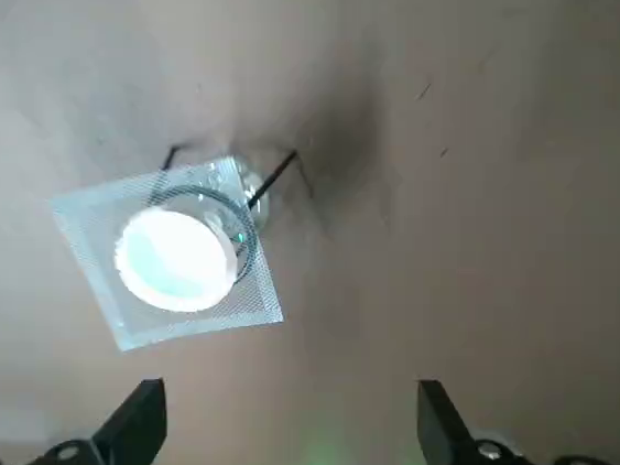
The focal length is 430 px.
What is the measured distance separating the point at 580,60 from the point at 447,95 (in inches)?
4.30

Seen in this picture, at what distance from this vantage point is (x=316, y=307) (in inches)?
18.05

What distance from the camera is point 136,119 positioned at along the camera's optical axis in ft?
1.253

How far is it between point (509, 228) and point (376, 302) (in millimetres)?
152

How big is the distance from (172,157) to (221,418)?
33.6 cm

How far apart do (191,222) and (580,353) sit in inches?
17.81

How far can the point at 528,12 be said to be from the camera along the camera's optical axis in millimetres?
331

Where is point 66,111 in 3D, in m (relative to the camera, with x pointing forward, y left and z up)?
(0.382, 0.217, 0.107)

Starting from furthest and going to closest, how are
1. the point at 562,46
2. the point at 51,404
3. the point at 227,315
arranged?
the point at 51,404 → the point at 562,46 → the point at 227,315

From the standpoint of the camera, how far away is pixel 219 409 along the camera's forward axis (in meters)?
0.531

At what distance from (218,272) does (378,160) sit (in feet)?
0.595

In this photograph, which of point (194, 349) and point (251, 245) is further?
point (194, 349)

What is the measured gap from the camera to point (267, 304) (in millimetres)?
306

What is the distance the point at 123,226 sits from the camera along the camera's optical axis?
28.4 cm

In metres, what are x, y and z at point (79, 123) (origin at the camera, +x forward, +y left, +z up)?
(0.386, 0.207, 0.098)

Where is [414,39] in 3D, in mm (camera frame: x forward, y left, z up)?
(343, -85, 157)

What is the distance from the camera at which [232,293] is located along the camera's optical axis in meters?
0.304

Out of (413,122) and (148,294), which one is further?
(413,122)

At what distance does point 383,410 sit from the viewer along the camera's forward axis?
51.9cm

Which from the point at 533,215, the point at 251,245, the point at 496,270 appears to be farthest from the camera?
the point at 496,270

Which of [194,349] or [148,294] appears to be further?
[194,349]

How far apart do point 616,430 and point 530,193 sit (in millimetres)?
355

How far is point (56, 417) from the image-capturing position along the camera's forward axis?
0.549 metres
